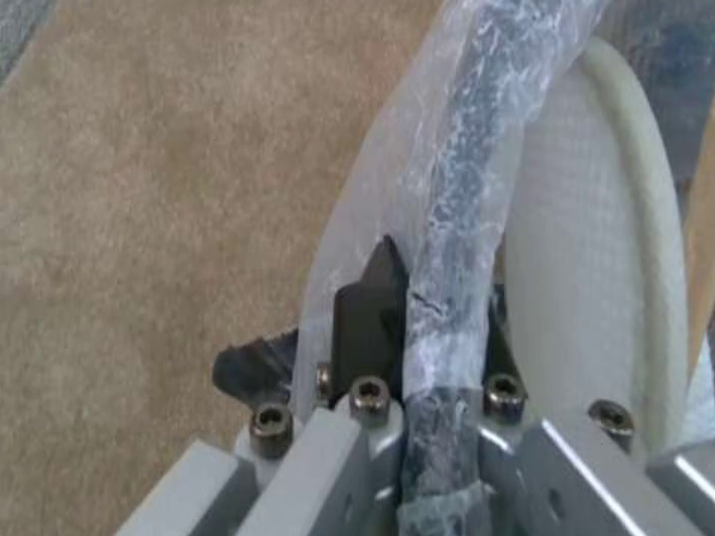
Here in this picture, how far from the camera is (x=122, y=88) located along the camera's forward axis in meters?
0.549

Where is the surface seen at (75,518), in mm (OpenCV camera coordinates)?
(-207, 138, 355)

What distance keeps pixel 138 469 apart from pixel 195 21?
42.2cm

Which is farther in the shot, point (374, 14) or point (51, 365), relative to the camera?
point (374, 14)

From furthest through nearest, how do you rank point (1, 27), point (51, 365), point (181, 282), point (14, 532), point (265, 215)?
point (1, 27) > point (265, 215) > point (181, 282) > point (51, 365) > point (14, 532)

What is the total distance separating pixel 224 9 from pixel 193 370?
1.254 feet

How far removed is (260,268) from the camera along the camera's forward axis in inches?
18.46

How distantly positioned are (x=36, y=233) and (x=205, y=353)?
0.609ft

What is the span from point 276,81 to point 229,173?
12.3 cm

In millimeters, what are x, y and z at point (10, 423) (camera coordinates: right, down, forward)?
(-269, 91, 377)

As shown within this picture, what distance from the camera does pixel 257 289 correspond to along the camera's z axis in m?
0.458

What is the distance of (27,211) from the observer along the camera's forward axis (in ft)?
1.516

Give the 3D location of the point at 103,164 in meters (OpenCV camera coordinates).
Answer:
(-0.258, -0.079, 0.498)

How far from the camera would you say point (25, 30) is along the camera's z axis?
1.881ft

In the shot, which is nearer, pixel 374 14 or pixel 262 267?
pixel 262 267

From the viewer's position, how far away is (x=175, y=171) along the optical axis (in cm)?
50.6

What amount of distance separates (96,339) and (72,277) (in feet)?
0.182

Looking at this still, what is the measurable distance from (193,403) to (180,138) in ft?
0.757

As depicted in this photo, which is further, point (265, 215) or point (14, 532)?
point (265, 215)

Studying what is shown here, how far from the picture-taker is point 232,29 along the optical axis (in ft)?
2.028

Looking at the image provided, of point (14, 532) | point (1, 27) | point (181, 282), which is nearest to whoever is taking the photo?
point (14, 532)

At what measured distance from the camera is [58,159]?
0.493m

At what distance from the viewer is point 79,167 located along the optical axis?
49.1cm
